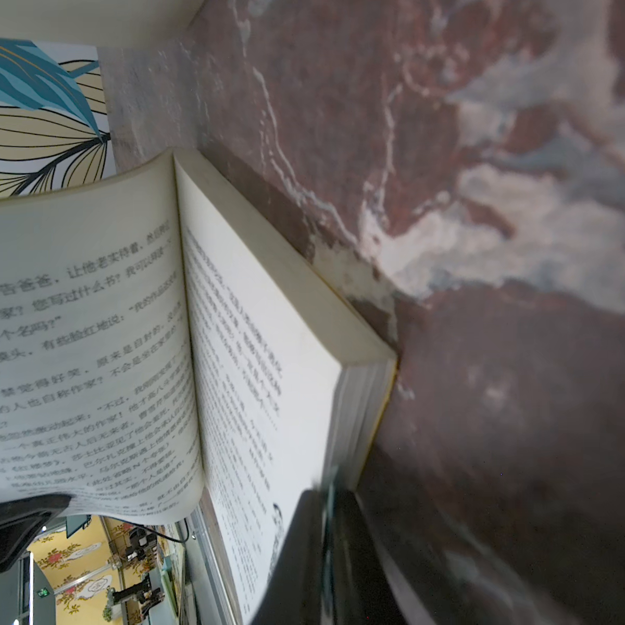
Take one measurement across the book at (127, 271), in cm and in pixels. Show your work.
Physical span: about 17.0 cm
Opposite edges: (33, 495), (179, 149)
Span in pixels = sqrt((179 - 33)^2 + (495 - 149)^2) = 376 px
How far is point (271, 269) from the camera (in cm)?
9.2
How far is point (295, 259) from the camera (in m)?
0.098
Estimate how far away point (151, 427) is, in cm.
17.2
